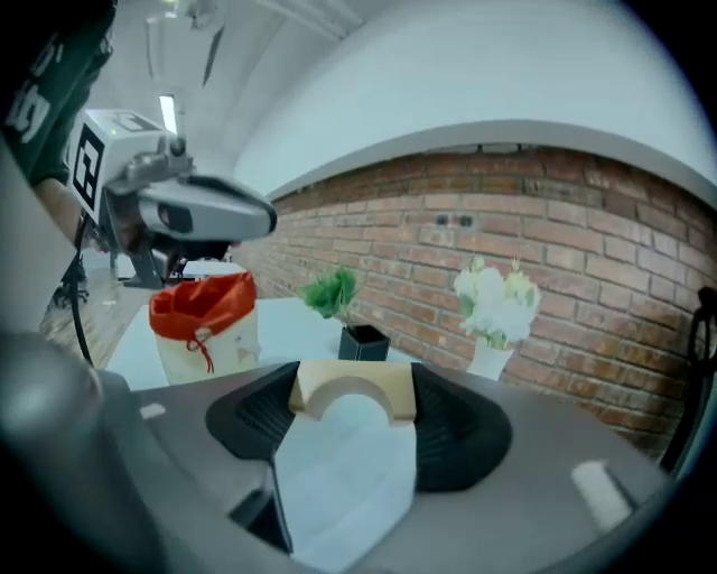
What's the z-distance of the surface at (487, 148) from the camera? -> The depth is 13.6 in.
Give me the depth of the surface at (268, 160). -> The camera is 48.6 in from the surface at (268, 160).
does the surface at (346, 135) sit further than 13 in away from the lens
Yes or no? -> Yes
Depth estimate for the surface at (426, 345), please. -> Looks like 20.4 in.
In terms of depth, which comes first from the camera: the surface at (273, 270) or the surface at (416, 261)? -> The surface at (416, 261), I think.
